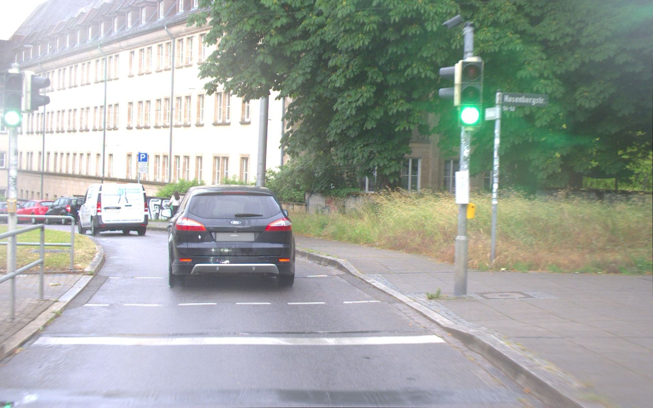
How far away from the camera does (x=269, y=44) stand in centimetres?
3780

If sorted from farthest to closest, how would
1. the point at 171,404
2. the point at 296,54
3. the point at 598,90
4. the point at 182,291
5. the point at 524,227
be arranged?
1. the point at 296,54
2. the point at 598,90
3. the point at 524,227
4. the point at 182,291
5. the point at 171,404

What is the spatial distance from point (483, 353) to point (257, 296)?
5.92m

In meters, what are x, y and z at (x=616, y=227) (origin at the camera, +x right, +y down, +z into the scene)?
(5.04, 0.48, 20.07)

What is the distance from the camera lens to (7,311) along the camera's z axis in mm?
13030

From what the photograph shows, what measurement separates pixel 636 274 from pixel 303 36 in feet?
60.0

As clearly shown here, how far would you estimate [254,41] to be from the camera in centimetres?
3516

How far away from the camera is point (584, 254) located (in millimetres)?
19751

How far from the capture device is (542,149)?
101 feet

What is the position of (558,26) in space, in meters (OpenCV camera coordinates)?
(6.12, -4.51, 30.47)

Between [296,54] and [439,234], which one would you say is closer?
[439,234]

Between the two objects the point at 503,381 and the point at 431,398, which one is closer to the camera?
the point at 431,398

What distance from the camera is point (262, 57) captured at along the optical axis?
38655mm

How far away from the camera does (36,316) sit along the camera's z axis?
12.8 metres

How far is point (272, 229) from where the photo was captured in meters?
15.7

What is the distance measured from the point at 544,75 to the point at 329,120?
8869mm

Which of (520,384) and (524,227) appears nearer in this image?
(520,384)

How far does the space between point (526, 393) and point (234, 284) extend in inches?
304

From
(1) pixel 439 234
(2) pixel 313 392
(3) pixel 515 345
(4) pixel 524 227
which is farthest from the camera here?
(1) pixel 439 234

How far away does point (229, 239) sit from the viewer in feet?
51.0

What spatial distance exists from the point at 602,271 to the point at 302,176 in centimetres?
3494

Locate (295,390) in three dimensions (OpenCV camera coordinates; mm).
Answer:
(-222, 1427, 8798)

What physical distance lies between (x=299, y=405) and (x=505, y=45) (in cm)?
2251
